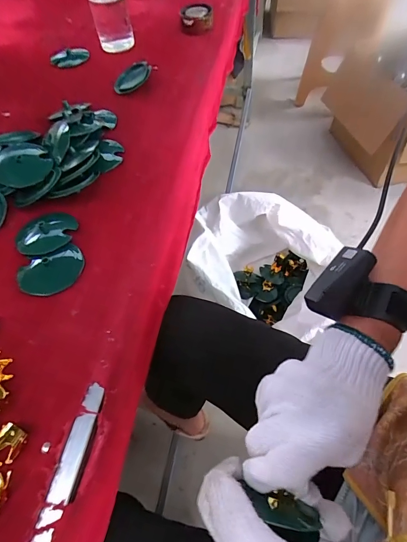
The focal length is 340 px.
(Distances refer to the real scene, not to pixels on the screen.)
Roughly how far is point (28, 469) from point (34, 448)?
0.053ft

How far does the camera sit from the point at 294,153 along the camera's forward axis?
5.397 ft

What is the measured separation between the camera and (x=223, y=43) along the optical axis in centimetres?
75.0

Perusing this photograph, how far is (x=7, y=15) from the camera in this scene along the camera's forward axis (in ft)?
2.587

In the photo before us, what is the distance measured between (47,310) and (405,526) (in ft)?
1.190

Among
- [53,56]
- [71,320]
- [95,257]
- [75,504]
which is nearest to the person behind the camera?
[75,504]

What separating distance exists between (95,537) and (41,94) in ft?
2.170

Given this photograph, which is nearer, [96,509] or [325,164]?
[96,509]

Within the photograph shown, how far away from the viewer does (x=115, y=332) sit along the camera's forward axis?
348 millimetres

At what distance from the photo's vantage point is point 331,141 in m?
1.685

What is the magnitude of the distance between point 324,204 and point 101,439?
139.2 cm

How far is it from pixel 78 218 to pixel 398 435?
17.79 inches

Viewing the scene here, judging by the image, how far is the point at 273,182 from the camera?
1.626 m

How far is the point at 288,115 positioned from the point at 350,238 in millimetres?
940

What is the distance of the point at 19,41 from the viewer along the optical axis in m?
0.737

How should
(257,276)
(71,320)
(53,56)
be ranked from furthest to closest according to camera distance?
(257,276) > (53,56) > (71,320)

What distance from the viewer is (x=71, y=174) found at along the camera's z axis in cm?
45.0

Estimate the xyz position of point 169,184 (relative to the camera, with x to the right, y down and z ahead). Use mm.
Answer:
(-52, -128, 516)

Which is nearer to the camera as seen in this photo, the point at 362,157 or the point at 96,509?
the point at 96,509

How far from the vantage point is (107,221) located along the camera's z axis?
0.442 m

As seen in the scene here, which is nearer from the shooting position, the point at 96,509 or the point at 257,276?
the point at 96,509

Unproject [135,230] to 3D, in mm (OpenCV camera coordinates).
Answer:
(-87, -51, 435)

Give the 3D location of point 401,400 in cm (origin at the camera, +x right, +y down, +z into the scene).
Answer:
(22.2, 14.6, 36.7)
